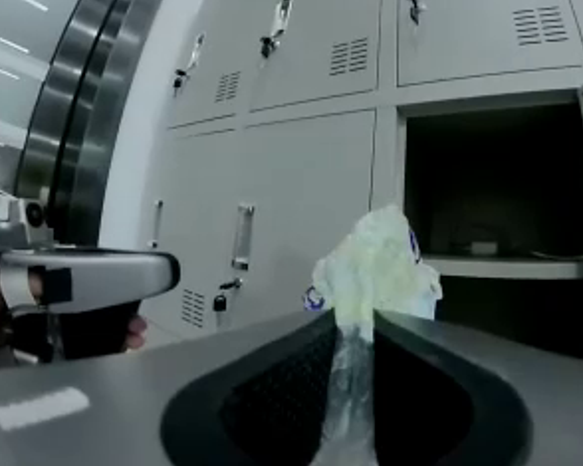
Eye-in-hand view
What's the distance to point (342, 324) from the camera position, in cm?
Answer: About 10.5 cm
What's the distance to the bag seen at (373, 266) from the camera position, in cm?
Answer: About 10.5 cm
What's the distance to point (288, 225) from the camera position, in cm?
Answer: About 46.6 cm
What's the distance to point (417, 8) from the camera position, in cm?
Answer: About 33.3 cm
